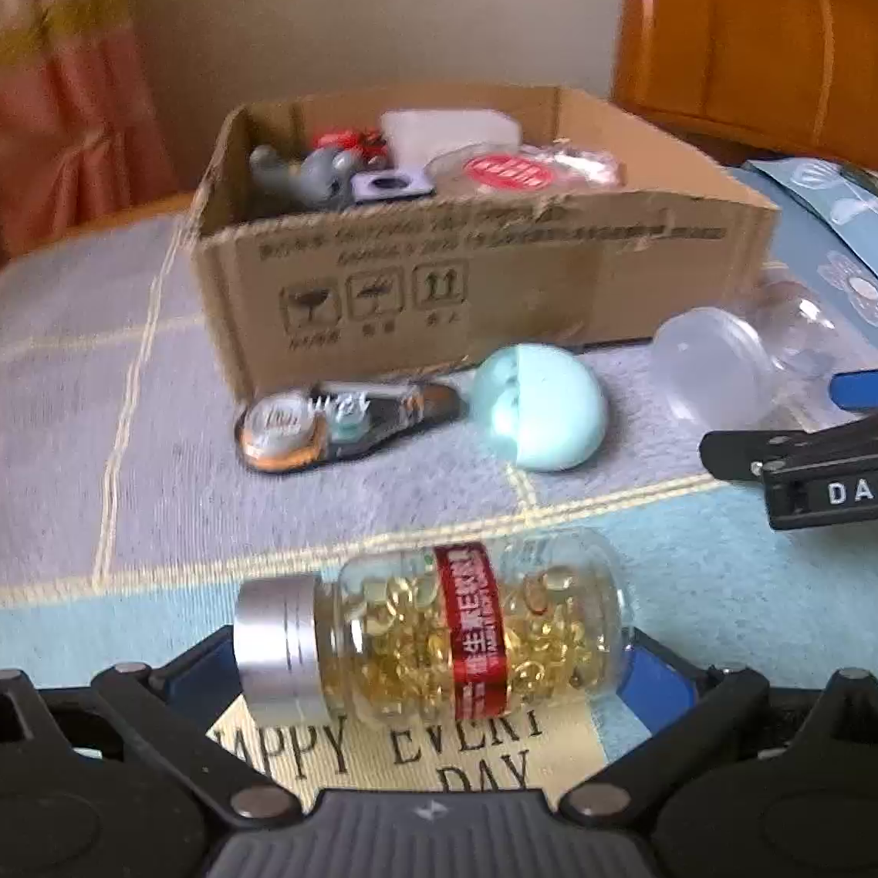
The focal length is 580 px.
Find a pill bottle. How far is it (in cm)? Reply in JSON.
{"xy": [464, 631], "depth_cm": 12.0}
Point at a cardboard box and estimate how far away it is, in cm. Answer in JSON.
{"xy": [408, 286], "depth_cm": 20.1}
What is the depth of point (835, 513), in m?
0.132
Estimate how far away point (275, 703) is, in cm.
11.8
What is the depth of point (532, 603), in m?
0.126
